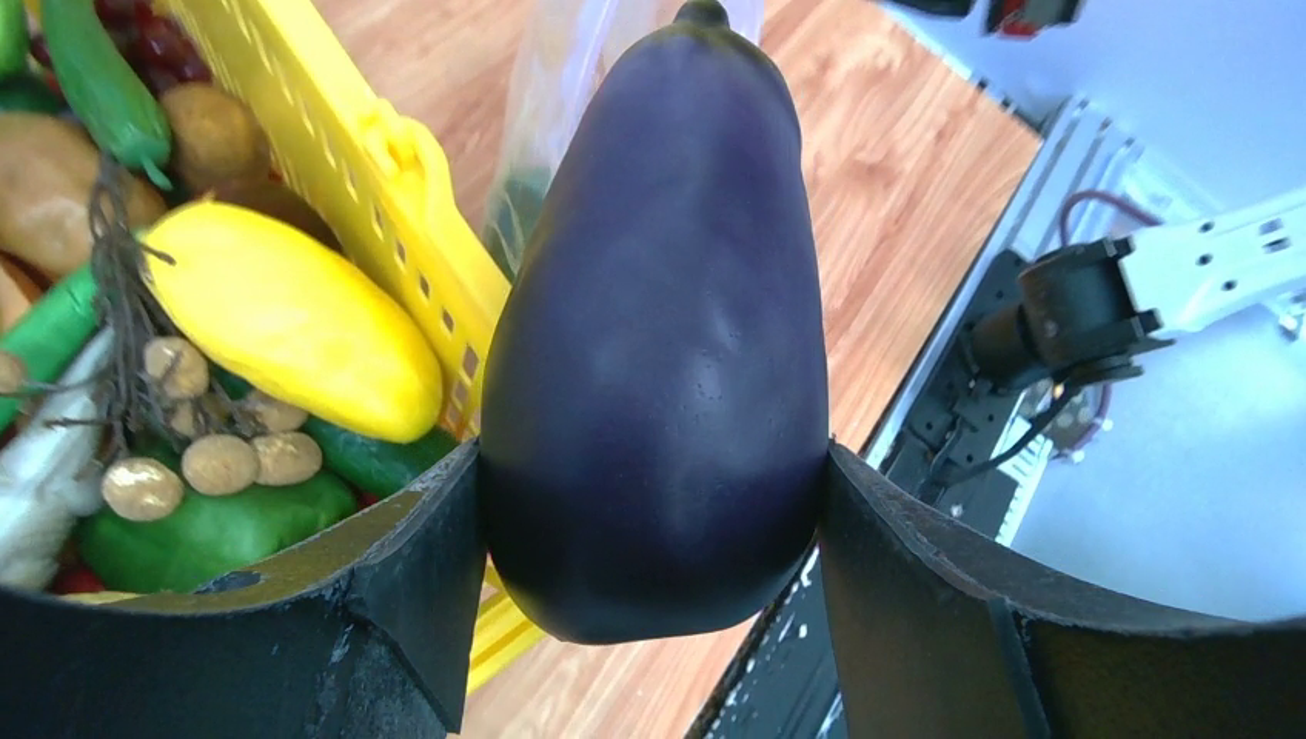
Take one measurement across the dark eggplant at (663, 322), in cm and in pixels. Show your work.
Physical size ≈ 6.3 cm
Edges: (499, 322), (821, 322)
Apparent size = 821 - 499 = 322 px
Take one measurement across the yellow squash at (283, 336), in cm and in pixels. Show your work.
Physical size ≈ 5.7 cm
Edges: (255, 385), (334, 252)
Apparent size = sqrt((334 - 255)^2 + (385 - 252)^2) = 155 px
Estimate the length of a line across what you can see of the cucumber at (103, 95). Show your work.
Physical size ≈ 2.9 cm
Edges: (77, 113), (136, 75)
Apparent size = sqrt((136 - 77)^2 + (113 - 75)^2) = 70 px
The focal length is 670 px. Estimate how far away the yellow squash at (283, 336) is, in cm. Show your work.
Distance from the camera = focal length * physical size / apparent size = 670 * 5.7 / 155 = 24.6 cm
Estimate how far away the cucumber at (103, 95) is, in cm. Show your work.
Distance from the camera = focal length * physical size / apparent size = 670 * 2.9 / 70 = 27.8 cm
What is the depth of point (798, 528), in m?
0.127
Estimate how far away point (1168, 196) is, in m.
0.648
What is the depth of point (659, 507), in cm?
11.2
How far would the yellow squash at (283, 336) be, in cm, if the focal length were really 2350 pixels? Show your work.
Distance from the camera = focal length * physical size / apparent size = 2350 * 5.7 / 155 = 86.4 cm
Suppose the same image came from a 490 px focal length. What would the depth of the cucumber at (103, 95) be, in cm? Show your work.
Distance from the camera = focal length * physical size / apparent size = 490 * 2.9 / 70 = 20.3 cm
